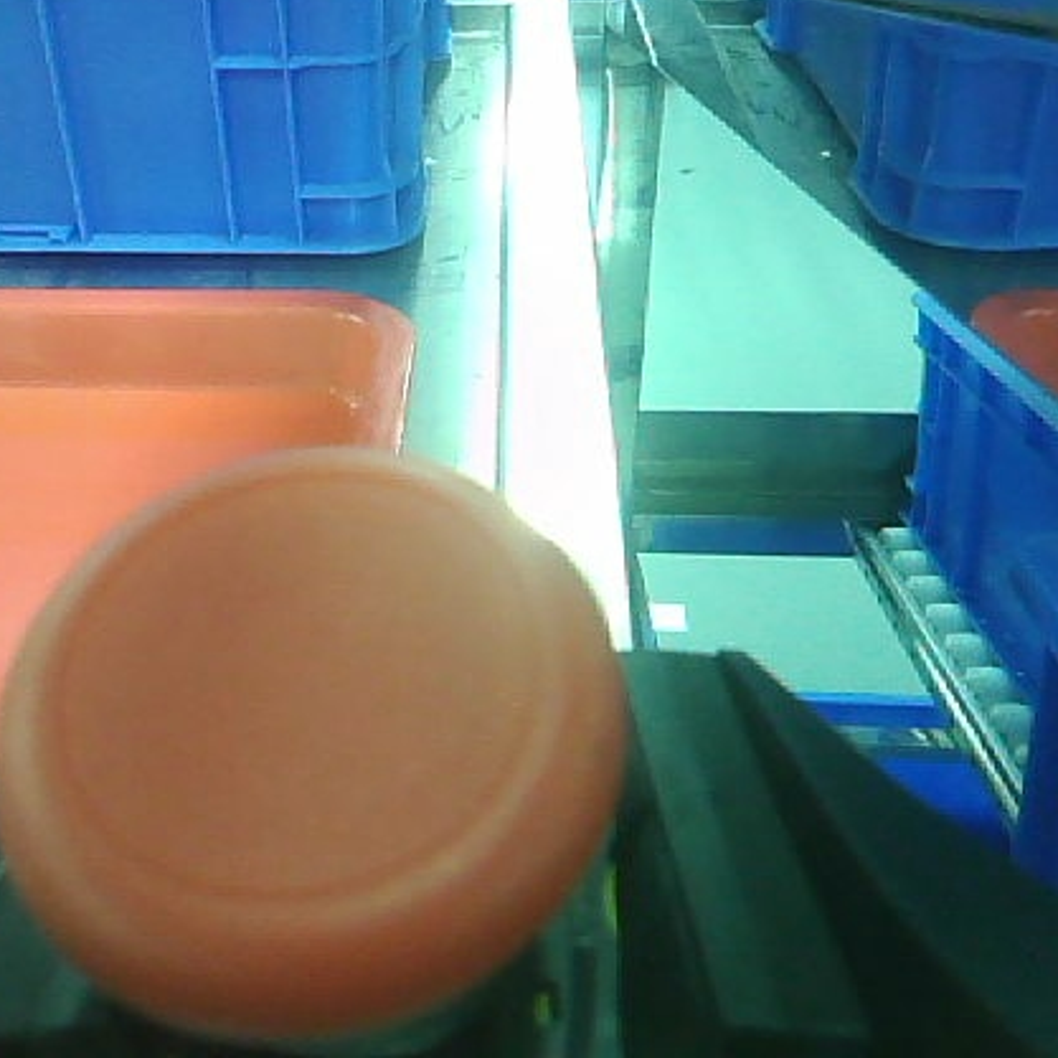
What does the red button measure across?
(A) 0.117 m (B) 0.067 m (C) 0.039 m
(C) 0.039 m

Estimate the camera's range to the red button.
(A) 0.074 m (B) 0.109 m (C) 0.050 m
(A) 0.074 m

